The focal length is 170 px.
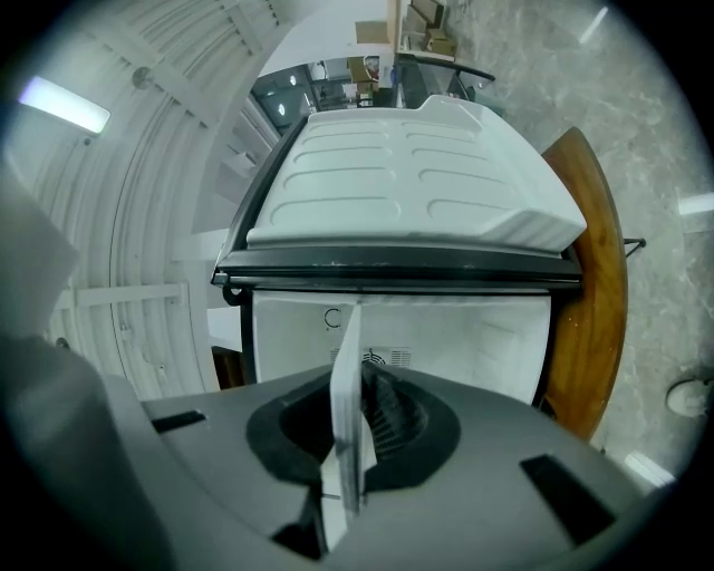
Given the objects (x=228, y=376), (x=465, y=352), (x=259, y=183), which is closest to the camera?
(x=259, y=183)

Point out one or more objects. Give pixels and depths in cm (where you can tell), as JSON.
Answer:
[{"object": "shelf", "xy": [348, 379]}, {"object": "fridge door", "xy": [413, 180], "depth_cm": 18.2}]

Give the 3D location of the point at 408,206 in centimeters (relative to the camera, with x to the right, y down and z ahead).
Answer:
(5.7, -8.3, 16.7)

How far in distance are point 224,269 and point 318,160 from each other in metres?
0.20

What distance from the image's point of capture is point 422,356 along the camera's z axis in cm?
39.7

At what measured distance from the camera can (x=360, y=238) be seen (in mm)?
157

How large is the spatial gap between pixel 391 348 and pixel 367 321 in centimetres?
9.1

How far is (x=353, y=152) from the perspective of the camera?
0.21 m

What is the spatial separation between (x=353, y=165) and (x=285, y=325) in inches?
10.44

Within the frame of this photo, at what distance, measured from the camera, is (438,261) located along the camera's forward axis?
143mm

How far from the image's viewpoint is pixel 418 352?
1.307 ft

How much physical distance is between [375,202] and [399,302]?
0.12 m

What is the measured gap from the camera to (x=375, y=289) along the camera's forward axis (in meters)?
0.17

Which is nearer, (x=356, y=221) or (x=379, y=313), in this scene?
(x=356, y=221)

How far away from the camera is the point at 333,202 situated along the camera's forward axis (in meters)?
0.18

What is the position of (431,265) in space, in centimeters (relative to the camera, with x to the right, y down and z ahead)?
(6.7, -1.6, 14.2)

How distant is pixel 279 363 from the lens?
0.25m

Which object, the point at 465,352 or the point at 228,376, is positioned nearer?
the point at 465,352
